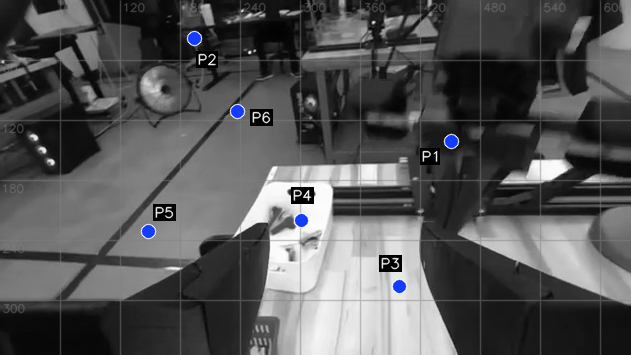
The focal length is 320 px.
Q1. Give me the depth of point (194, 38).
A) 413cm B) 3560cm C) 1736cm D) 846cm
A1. A

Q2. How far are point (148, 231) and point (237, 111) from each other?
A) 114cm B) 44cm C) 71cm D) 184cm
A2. D

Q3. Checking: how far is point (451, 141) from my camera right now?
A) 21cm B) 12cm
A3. A

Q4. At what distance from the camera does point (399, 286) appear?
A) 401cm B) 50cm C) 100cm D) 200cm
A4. B

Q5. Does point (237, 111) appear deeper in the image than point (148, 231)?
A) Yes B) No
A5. A

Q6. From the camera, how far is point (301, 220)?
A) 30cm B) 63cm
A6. B

